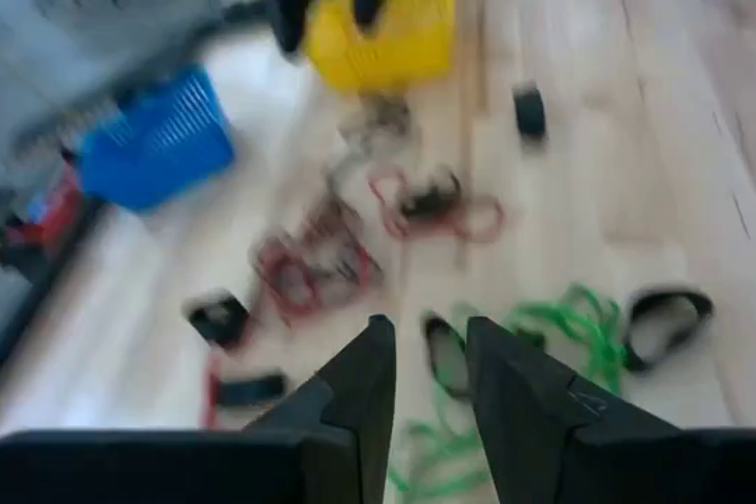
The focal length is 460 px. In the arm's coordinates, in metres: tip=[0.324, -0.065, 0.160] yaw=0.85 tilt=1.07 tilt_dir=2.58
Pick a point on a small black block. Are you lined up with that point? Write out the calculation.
Small black block: at (529, 108)
Where the gripper would land if lowered straight down: (500, 490)
Error right in the picture ≈ 0.066 m
Error up in the picture ≈ 0.258 m
Picture right, in the arm's axes = (cos(yaw), sin(yaw)) = (cos(0.85), sin(0.85)) = (0.660, 0.751)
Picture up, in the arm's axes = (-sin(yaw), cos(yaw)) = (-0.751, 0.660)
Move = error right × picture right + error up × picture up = 0.066 × (0.660, 0.751) + 0.258 × (-0.751, 0.660) = (-0.150, 0.220) m
Goal = tip + move = (0.324, -0.065) + (-0.150, 0.220) = (0.174, 0.155) m
Distance to move = √((-0.150)² + 0.220²) = 0.266 m
Lined up (within 0.02 m)? 0.266 ≥ 0.02, so no
